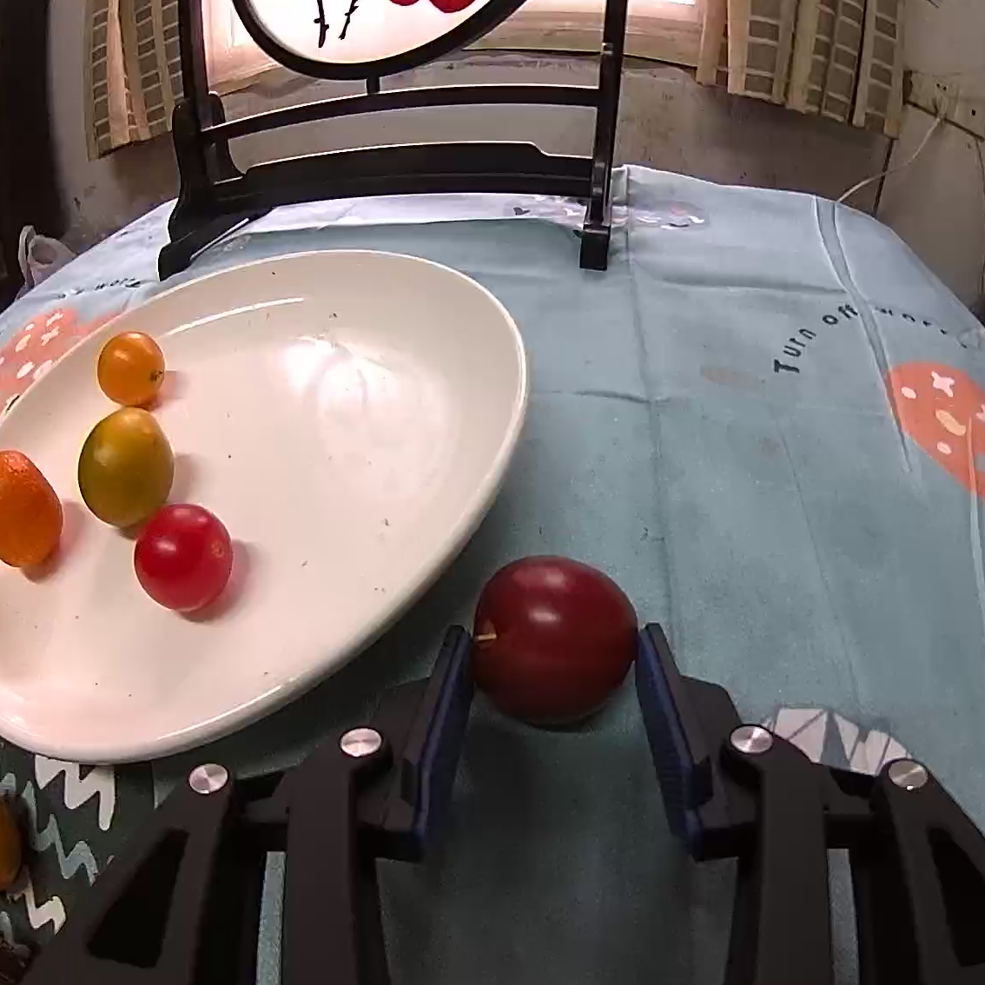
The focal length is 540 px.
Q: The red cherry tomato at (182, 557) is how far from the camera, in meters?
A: Its depth is about 0.115 m.
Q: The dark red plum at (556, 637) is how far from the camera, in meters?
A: Its depth is about 0.109 m.
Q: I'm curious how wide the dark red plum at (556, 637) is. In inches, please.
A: 1.4 in wide.
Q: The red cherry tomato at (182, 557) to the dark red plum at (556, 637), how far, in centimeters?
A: Approximately 10.0 cm.
